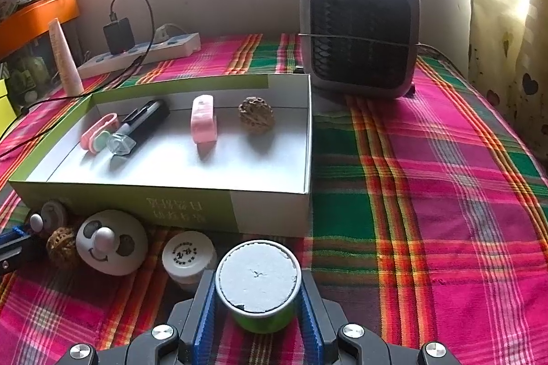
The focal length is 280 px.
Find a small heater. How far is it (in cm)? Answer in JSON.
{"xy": [360, 36], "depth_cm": 20.6}
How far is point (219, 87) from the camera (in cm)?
24.1
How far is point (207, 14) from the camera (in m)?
0.489
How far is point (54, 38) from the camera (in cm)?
29.6
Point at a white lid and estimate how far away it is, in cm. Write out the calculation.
Pixel: (258, 276)
Edge pixels: (225, 303), (291, 253)
Size in pixels = √((291 - 225)² + (303 - 253)²) = 83 px
Real size ≈ 3.3 cm
Depth = focal length · real size / size in pixels = 280 · 3.3 / 83 = 11.1 cm
